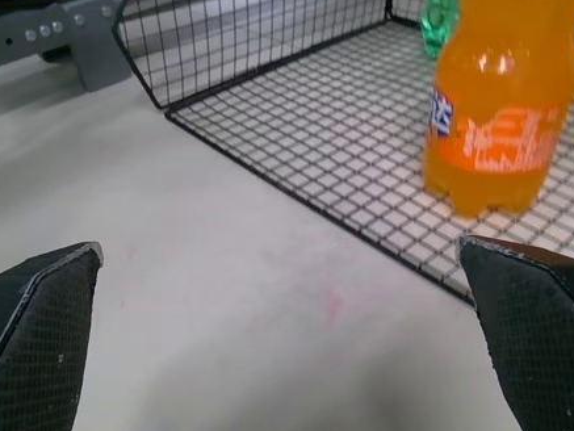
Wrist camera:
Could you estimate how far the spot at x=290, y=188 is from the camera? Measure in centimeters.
30.7 centimeters
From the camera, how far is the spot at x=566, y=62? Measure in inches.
9.2 inches
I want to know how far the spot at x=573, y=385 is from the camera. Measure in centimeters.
7.3 centimeters
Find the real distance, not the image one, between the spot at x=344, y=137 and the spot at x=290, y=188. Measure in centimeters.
6.8 centimeters
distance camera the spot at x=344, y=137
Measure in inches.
13.9 inches
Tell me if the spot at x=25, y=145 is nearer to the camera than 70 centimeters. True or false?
True
